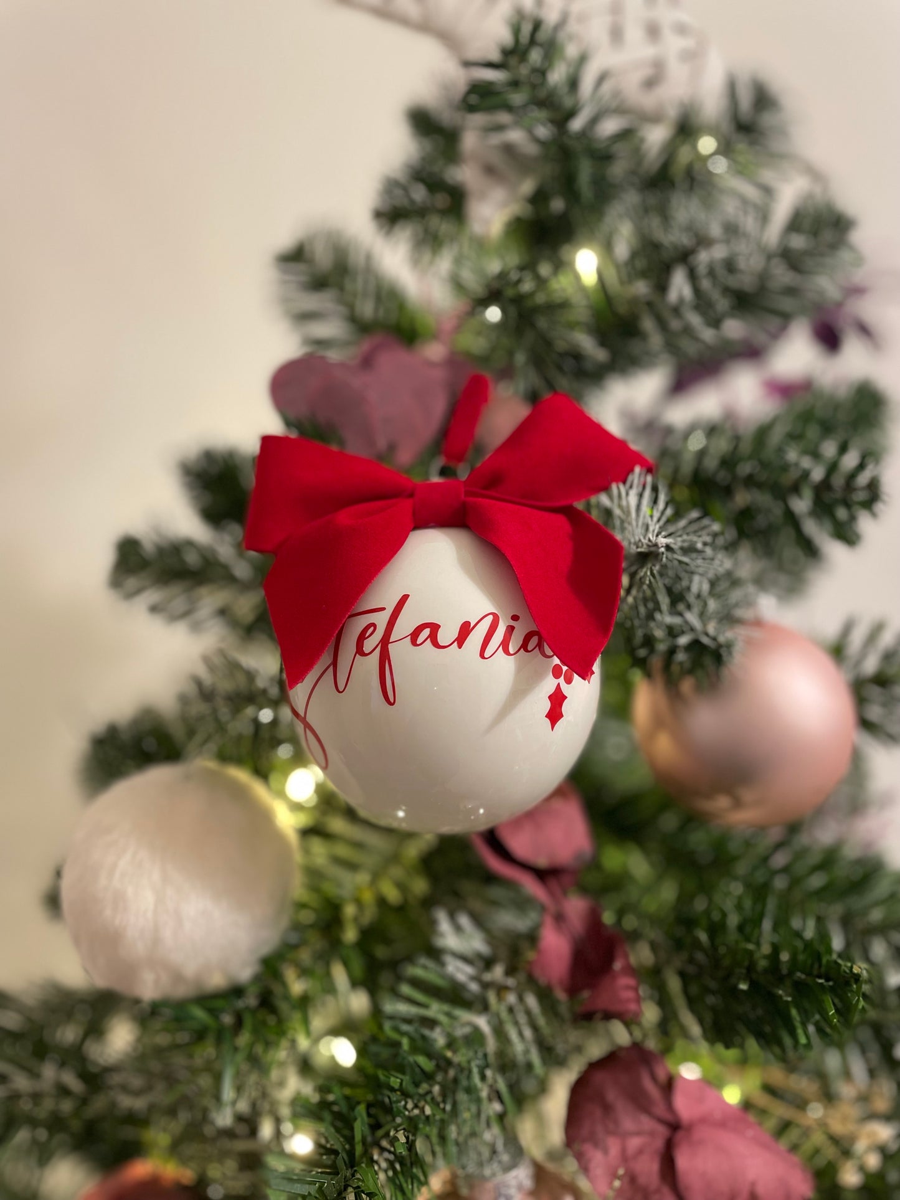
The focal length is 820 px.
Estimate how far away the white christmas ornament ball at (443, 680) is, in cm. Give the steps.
Opposite edges: (513, 573), (338, 793)
Physical size ~ 9.2 cm
Size in the image = sqrt((513 - 338)**2 + (793 - 573)**2) = 281 px
Depth = focal length * physical size / size in the image = 820 * 9.2 / 281 = 26.8 cm
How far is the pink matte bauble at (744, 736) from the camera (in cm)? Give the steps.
Opposite edges: (632, 723), (856, 723)
Physical size ~ 10.1 cm
Size in the image = 856 - 632 = 224 px
Depth = focal length * physical size / size in the image = 820 * 10.1 / 224 = 37.0 cm
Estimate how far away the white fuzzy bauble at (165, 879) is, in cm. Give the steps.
Opposite edges: (178, 763), (178, 999)
Physical size ~ 9.8 cm
Size in the image = 999 - 763 = 236 px
Depth = focal length * physical size / size in the image = 820 * 9.8 / 236 = 34.1 cm
